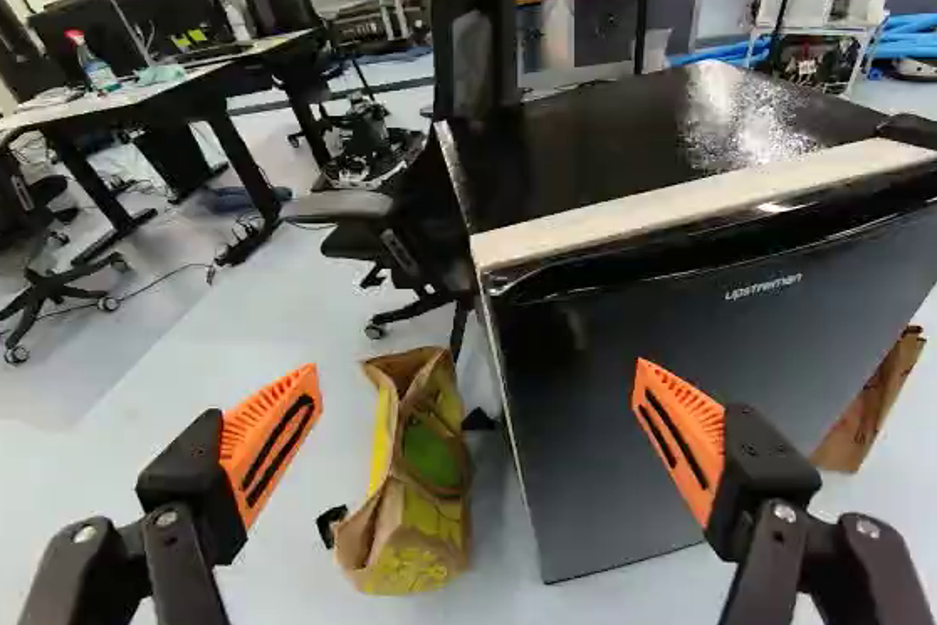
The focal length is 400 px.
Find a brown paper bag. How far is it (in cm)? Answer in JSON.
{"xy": [842, 452], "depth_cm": 84.3}
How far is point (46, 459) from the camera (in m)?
1.234
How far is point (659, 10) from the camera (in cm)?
270.9
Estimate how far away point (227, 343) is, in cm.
151.0
